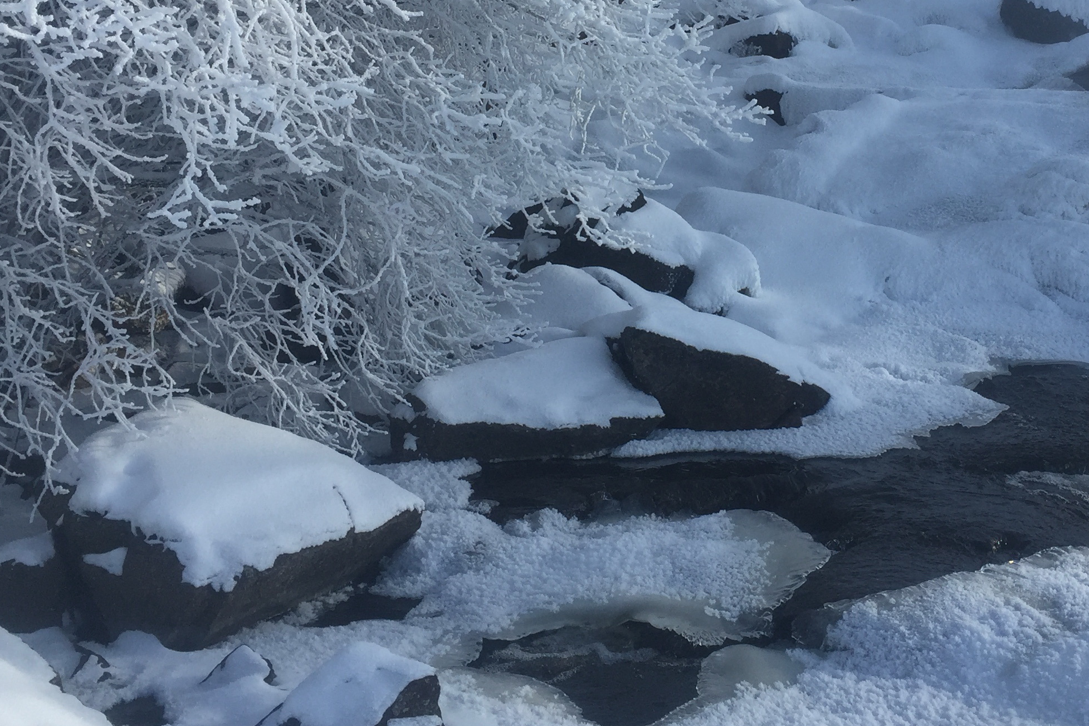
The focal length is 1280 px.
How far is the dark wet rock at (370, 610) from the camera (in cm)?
395.1
